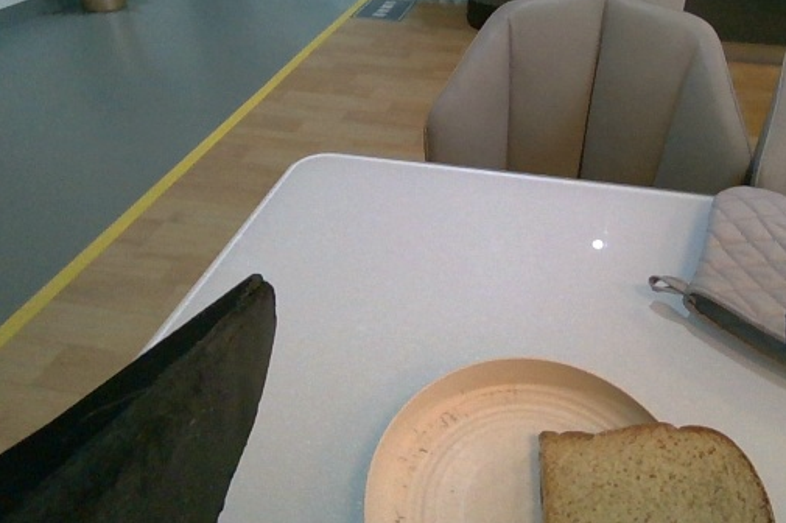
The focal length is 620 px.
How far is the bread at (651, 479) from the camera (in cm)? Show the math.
Actual size ≈ 14.0 cm
Edges: (540, 479), (760, 479)
Size in the image = 760 - 540 = 220 px
Depth = focal length · actual size / size in the image = 620 · 14.0 / 220 = 39.5 cm
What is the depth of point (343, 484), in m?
0.438
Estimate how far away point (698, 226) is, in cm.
72.7
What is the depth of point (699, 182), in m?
0.856
